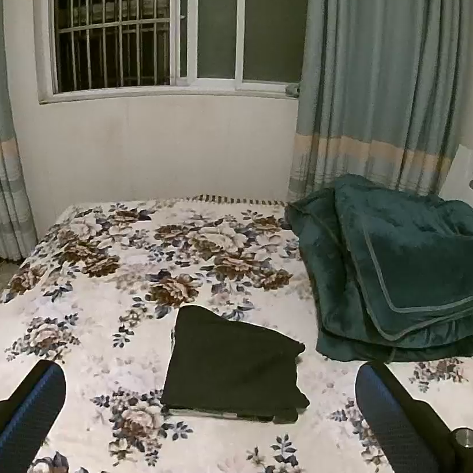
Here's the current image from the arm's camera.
Judging by the image, how wide do you think the folded dark garment is?
(A) 0.495 m (B) 0.291 m (C) 0.171 m (D) 0.840 m
Answer: B
How far does the camera sit from the folded dark garment?
(A) 0.510 m (B) 0.343 m (C) 0.759 m
Answer: C
